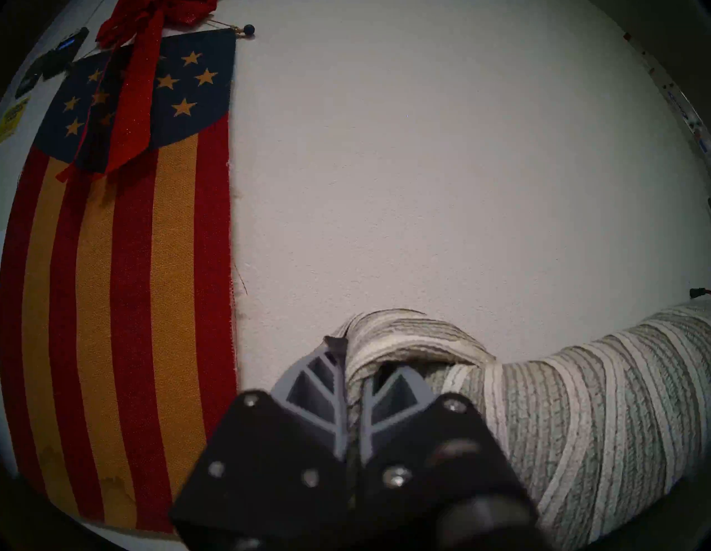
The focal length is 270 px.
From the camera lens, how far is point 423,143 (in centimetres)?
41.0

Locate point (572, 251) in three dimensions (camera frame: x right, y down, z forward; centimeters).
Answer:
(37.8, -4.2, 43.1)

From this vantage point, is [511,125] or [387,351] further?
[511,125]

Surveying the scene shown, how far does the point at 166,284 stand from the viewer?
0.286 meters

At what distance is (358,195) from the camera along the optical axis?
36.7cm

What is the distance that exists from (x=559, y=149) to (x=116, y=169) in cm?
75.5

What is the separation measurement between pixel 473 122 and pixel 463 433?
52.3 cm

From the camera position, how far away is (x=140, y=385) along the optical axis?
25.9 cm

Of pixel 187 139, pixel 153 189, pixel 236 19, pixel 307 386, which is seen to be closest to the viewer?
pixel 307 386

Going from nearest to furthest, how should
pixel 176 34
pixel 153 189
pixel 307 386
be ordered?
1. pixel 307 386
2. pixel 153 189
3. pixel 176 34

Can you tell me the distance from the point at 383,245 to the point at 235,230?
189 mm

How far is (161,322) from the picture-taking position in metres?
0.278

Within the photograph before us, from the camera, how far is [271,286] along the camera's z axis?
318 mm

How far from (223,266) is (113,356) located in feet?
0.531

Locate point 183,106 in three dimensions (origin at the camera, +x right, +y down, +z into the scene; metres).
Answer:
(-0.244, -0.239, 0.335)

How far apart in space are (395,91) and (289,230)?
0.306 metres

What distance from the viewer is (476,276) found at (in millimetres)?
379

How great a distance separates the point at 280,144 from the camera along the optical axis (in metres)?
0.360

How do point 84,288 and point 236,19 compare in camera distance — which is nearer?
point 84,288

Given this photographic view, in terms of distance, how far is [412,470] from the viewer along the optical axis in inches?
2.18

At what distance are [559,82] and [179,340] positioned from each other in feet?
3.105

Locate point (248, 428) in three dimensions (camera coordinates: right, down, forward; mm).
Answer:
(-28, 41, 68)

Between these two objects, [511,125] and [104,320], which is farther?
[511,125]
